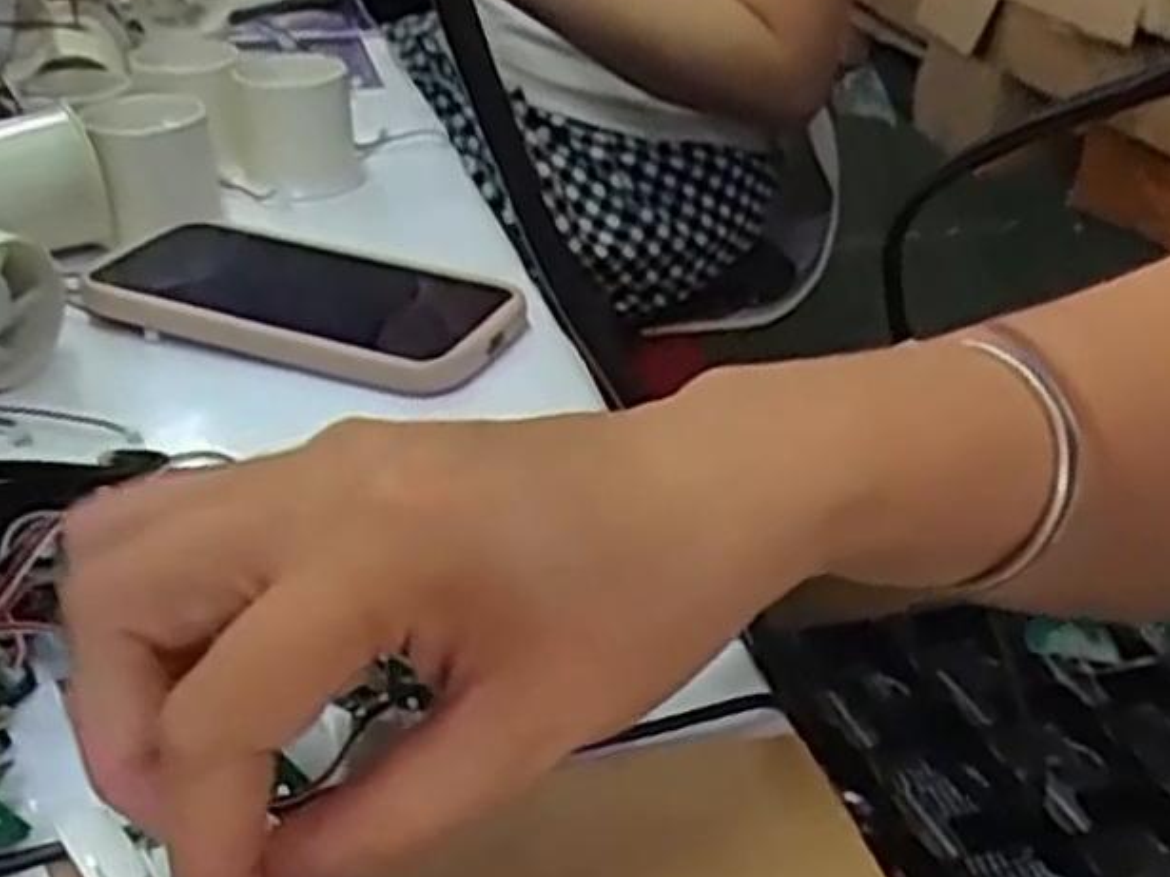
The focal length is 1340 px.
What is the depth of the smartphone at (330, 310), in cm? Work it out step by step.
Edges: (99, 262), (506, 349)
True size across the line of sight ≈ 15.4 cm
Apparent size = √((506 − 99)² + (349 − 262)²) = 416 px
Depth = focal length × true size / apparent size = 1340 × 15.4 / 416 = 49.6 cm
